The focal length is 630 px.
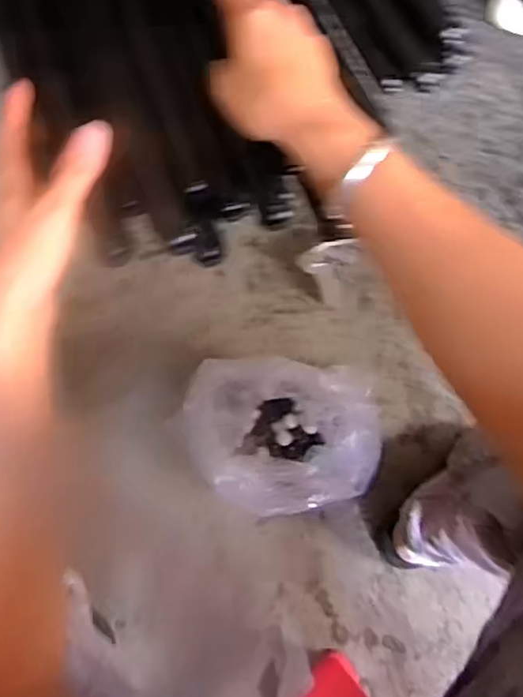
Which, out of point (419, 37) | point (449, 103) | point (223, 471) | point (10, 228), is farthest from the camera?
point (449, 103)

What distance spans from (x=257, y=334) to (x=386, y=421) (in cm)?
22.7

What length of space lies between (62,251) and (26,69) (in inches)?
7.29

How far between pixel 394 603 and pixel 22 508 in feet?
2.232

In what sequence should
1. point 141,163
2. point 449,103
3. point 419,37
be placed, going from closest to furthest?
point 141,163 → point 419,37 → point 449,103

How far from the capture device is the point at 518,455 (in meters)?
0.316

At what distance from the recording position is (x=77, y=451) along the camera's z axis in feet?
2.852

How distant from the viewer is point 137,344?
36.71 inches

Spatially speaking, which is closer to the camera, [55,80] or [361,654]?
[55,80]

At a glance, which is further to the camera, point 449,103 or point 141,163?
point 449,103

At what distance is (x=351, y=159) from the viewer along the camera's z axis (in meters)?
0.336

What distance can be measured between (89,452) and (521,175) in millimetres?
866

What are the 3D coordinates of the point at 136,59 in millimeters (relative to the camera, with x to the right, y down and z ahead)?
(-86, -199, 400)

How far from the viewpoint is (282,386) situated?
86.4 centimetres

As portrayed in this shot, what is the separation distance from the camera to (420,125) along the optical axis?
1.138m

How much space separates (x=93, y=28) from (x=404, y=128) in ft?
2.704

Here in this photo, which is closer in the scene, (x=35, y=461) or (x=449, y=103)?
(x=35, y=461)

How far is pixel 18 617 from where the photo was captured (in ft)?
1.086

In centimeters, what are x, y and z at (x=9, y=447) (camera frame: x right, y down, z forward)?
(-13.3, 5.1, 33.1)

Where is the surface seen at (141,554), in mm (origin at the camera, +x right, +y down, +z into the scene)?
(-161, 263, 859)

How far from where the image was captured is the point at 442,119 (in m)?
1.129

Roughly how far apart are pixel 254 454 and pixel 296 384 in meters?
0.129

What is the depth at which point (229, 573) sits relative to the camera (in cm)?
86.7
